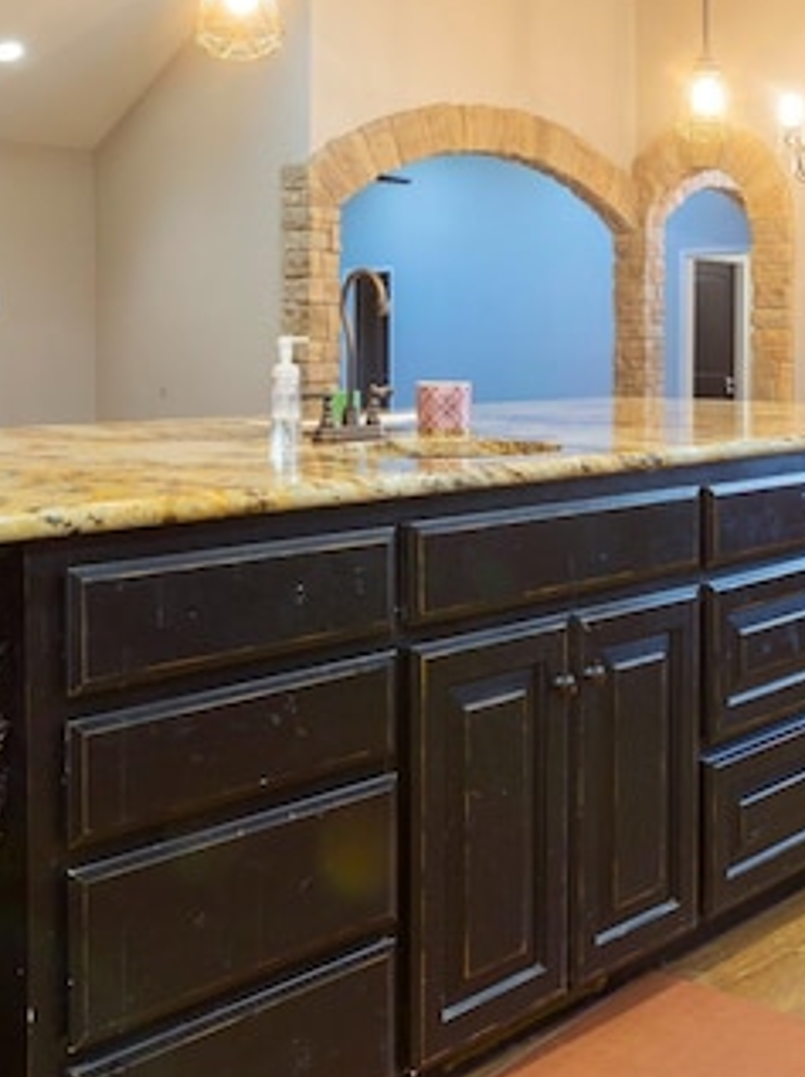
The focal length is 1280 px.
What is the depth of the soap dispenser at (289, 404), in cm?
226.2
